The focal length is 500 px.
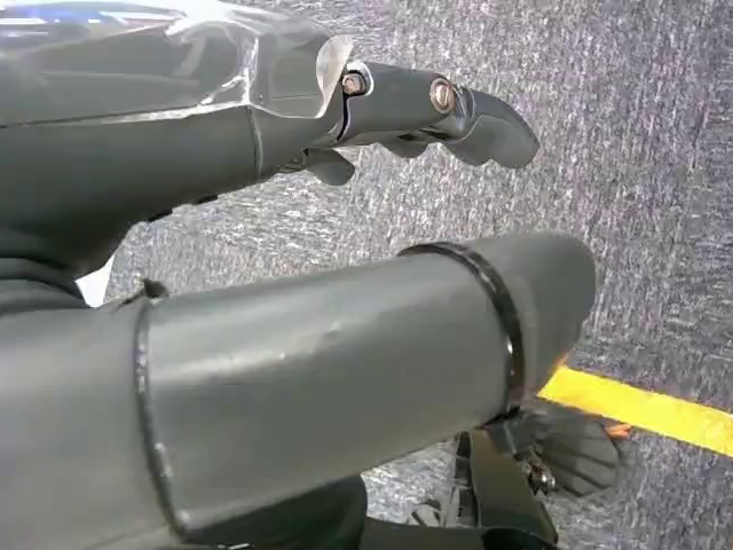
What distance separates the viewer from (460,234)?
68.2cm

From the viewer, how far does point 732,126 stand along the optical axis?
0.514 meters

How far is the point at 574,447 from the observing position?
55.4 centimetres

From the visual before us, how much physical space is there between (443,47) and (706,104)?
0.367 m

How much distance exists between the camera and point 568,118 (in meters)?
0.618

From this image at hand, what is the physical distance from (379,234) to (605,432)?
40.7cm

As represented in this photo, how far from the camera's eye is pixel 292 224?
2.799 feet

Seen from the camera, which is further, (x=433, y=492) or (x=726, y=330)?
(x=433, y=492)

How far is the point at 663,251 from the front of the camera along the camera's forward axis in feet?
1.764

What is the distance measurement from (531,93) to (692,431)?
0.455m

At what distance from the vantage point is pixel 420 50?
2.474 ft

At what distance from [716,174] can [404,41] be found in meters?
0.485

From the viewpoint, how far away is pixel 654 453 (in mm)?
515

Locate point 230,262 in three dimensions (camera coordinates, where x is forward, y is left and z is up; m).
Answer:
(0.928, 0.244, 0.022)

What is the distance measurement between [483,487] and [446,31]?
0.650m

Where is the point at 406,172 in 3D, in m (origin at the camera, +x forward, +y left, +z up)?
(0.742, -0.061, 0.153)

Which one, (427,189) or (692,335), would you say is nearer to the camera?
(692,335)

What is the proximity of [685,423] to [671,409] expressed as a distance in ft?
0.061

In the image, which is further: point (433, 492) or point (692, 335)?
point (433, 492)

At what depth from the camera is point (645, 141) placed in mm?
563

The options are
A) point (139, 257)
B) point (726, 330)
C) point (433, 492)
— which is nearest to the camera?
point (726, 330)

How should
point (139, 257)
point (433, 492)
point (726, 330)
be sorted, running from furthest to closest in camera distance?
point (139, 257) → point (433, 492) → point (726, 330)

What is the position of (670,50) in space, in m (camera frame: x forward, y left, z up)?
(0.560, -0.362, 0.267)
